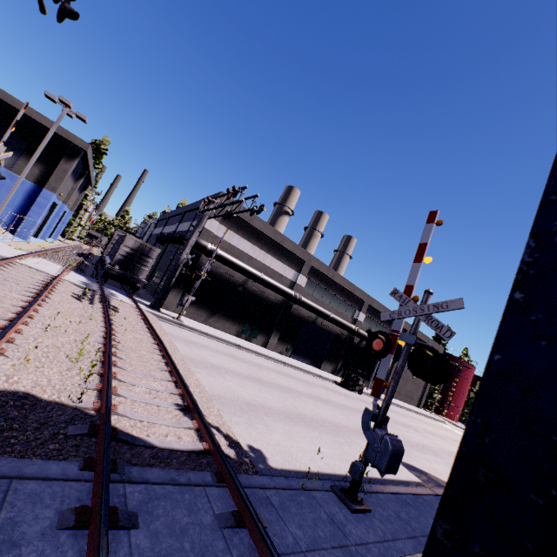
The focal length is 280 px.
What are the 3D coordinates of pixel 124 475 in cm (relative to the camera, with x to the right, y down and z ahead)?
(-219, 281, 398)

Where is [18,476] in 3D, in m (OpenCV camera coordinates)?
(-3.02, 2.30, 3.23)

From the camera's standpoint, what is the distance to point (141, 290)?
97.9 ft

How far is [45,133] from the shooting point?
2569cm

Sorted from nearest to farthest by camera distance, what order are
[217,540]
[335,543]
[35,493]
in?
[35,493]
[217,540]
[335,543]

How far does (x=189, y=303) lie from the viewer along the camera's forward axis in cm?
2050

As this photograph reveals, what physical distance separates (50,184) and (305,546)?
33165 mm

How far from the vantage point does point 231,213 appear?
1733 centimetres

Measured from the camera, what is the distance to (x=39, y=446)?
13.0ft

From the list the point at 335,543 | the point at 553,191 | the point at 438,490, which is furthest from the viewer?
the point at 438,490

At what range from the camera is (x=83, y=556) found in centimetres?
276

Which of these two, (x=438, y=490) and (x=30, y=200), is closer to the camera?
(x=438, y=490)

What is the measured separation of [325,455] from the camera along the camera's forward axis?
8.83m

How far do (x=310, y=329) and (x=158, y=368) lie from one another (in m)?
23.9

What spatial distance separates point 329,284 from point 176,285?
1698cm

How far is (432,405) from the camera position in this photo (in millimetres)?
55969

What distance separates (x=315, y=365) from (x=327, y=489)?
2734cm

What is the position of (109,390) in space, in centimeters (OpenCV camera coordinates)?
(-349, 230, 574)

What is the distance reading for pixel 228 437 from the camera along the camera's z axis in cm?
682

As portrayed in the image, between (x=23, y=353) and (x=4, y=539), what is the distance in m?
4.70

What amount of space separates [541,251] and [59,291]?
16210mm

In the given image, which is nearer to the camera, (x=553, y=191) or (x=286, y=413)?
(x=553, y=191)

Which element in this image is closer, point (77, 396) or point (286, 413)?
point (77, 396)
